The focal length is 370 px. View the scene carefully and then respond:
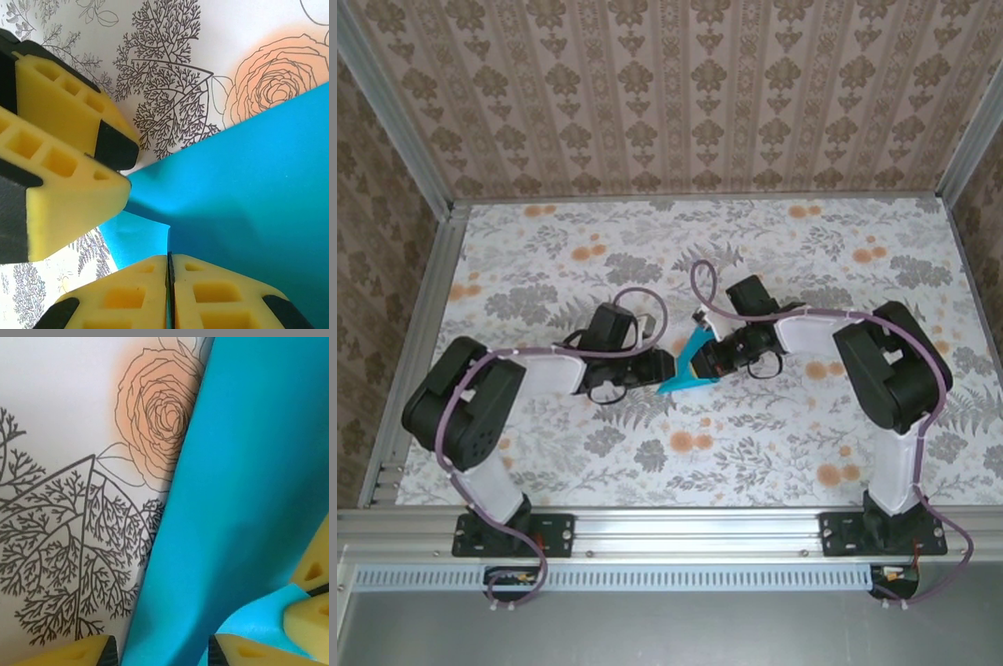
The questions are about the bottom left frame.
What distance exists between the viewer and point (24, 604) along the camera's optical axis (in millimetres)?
80

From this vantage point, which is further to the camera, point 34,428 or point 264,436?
point 264,436

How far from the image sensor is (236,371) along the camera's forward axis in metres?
0.12

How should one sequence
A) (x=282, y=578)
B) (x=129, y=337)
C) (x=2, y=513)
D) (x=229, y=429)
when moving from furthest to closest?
1. (x=282, y=578)
2. (x=229, y=429)
3. (x=129, y=337)
4. (x=2, y=513)

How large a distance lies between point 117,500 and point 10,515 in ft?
0.09

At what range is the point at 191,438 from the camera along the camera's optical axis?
110 millimetres

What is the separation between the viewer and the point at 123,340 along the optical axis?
9.6cm

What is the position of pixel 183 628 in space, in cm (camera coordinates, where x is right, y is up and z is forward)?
(0.6, -3.9, 11.0)

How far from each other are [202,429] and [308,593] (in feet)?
0.19

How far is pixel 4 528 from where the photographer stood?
78mm

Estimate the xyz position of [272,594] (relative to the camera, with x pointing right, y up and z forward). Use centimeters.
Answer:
(3.1, -2.7, 10.6)

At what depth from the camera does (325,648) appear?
0.334 ft

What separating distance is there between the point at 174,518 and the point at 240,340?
0.06 meters

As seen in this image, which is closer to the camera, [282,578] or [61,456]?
[61,456]

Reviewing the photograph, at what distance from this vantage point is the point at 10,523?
0.257 ft

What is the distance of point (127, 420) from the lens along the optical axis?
98mm

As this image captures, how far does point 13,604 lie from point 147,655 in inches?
1.68

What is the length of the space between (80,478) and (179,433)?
36 mm

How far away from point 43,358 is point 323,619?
0.320 ft

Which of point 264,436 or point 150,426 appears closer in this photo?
point 150,426

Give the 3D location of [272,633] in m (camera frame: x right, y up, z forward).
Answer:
(0.033, -0.041, 0.111)

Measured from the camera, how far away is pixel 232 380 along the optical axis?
120 mm

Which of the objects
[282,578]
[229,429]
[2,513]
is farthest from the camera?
[282,578]
